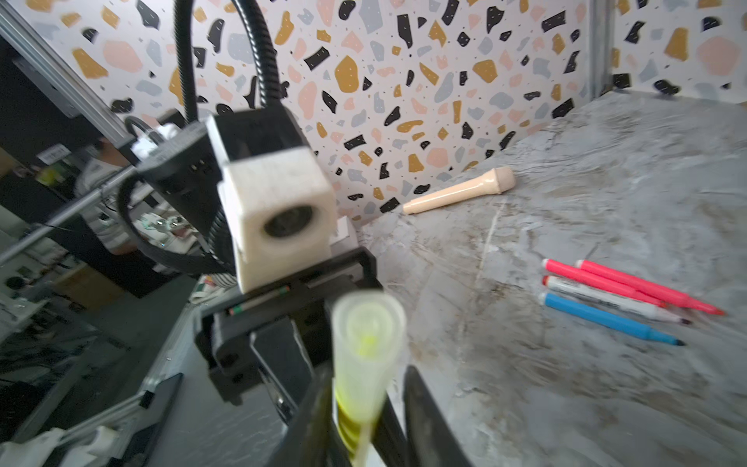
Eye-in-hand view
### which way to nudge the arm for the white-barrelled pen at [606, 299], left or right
Right.

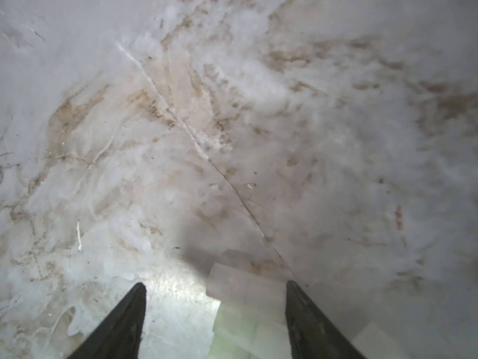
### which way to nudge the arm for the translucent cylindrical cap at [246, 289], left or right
Right.

